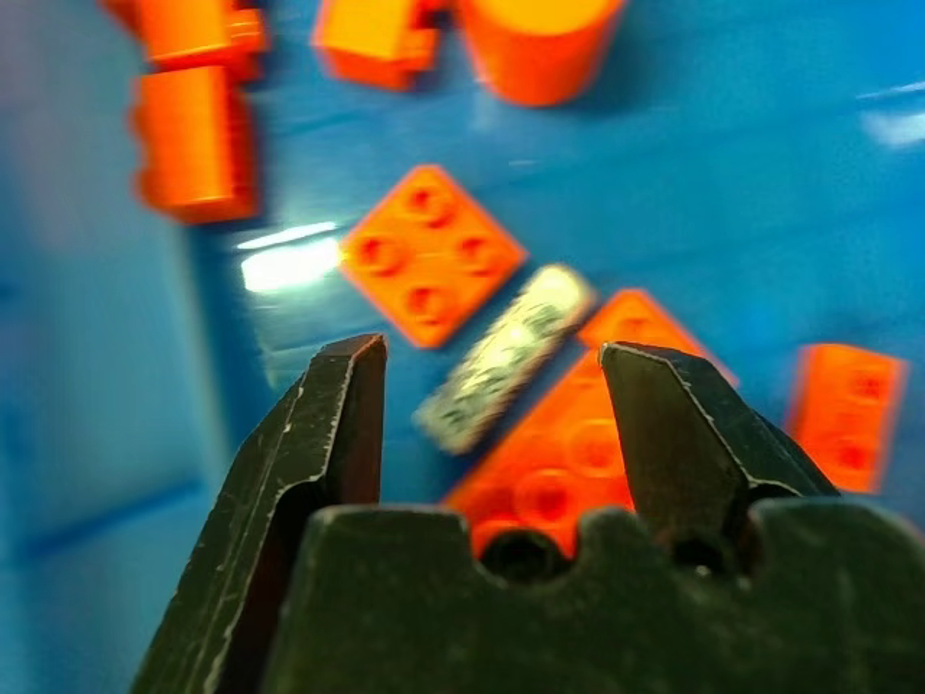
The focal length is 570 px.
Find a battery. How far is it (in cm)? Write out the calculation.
Location: (554, 302)
Edges: (434, 440), (577, 275)
Size in pixels = √((577 − 434)² + (440 − 275)²) = 218 px
True size ≈ 5.1 cm
Depth = focal length × true size / size in pixels = 570 × 5.1 / 218 = 13.3 cm
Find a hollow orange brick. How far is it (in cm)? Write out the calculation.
Location: (197, 177)
Edges: (188, 70), (200, 221)
Size in pixels = √((200 − 188)² + (221 − 70)²) = 151 px
True size ≈ 3.6 cm
Depth = focal length × true size / size in pixels = 570 × 3.6 / 151 = 13.6 cm
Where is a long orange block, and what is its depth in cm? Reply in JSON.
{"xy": [554, 470], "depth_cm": 12.5}
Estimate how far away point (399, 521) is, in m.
0.058
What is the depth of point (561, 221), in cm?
14.3
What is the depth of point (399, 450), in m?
0.139
